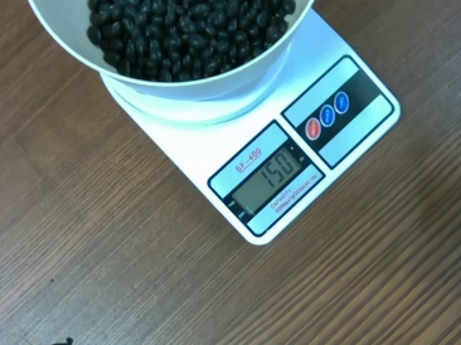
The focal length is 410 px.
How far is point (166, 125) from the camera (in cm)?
28.7
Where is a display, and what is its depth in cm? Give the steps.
Location: (280, 168)
Edge pixels: (241, 206), (293, 156)
Span in pixels = √((293 - 241)² + (206 - 156)²) = 72 px
Physical span ≈ 5.2 cm
Distance from the camera = focal length × physical span / span in pixels = 410 × 5.2 / 72 = 29.6 cm
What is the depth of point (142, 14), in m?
0.255
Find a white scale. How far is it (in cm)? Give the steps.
Location: (263, 145)
Edge pixels: (179, 166), (329, 26)
Span in pixels = √((329 - 179)² + (166 - 26)²) = 205 px
Physical span ≈ 15.0 cm
Distance from the camera = focal length × physical span / span in pixels = 410 × 15.0 / 205 = 30.0 cm
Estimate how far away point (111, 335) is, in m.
0.302
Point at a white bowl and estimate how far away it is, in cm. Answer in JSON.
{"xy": [62, 25], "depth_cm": 22.6}
